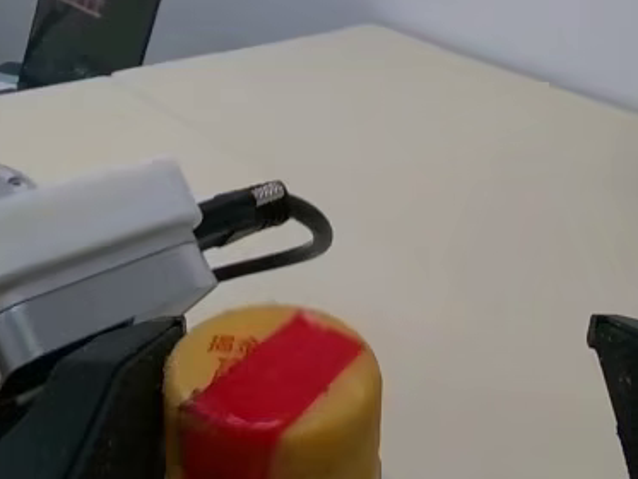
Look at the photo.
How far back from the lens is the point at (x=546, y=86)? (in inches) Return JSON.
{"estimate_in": 29.2}
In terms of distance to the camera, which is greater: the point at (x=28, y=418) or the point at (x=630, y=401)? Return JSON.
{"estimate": "point at (x=630, y=401)"}
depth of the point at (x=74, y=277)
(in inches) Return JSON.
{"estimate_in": 5.1}
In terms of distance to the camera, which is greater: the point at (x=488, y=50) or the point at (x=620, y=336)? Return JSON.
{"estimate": "point at (x=488, y=50)"}
